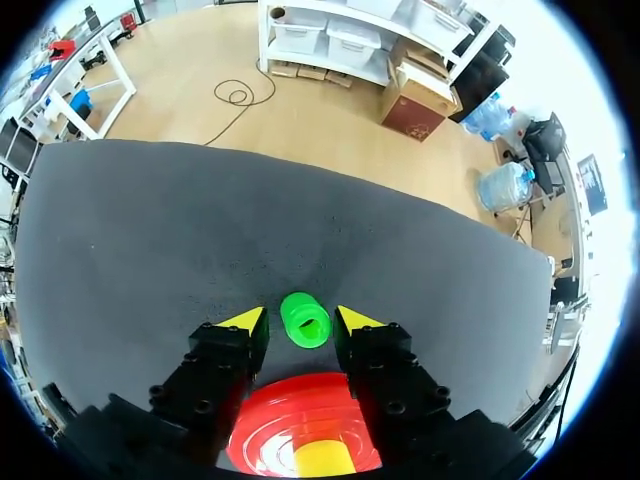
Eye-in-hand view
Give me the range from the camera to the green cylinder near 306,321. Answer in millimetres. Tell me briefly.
The green cylinder near 306,321 lies at roughly 105 mm from the camera.
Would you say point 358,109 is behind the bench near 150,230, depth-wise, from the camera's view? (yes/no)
yes
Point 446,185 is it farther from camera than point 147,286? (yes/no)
yes
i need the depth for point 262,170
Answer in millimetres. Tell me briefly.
The z-distance from the camera to point 262,170 is 171 mm.
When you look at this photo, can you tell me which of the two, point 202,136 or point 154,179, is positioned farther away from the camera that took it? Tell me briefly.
Comparing point 202,136 with point 154,179, the object at greater depth is point 202,136.
